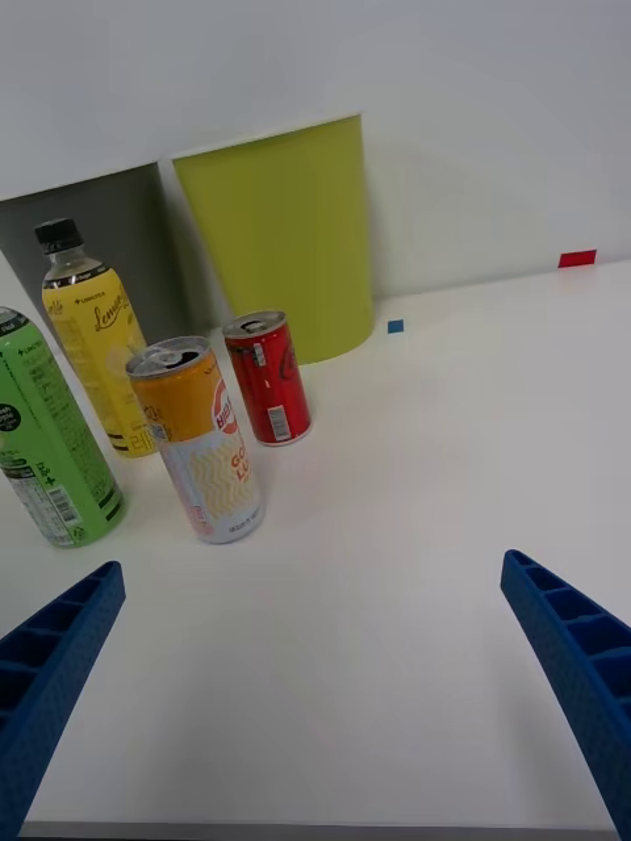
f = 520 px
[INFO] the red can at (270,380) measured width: 5.0 centimeters
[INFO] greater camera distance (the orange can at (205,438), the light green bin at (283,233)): the light green bin
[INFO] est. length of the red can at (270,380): 11.4 centimeters
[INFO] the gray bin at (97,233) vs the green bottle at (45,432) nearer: the green bottle
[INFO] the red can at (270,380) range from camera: 41.0 centimeters
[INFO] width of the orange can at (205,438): 5.1 centimeters
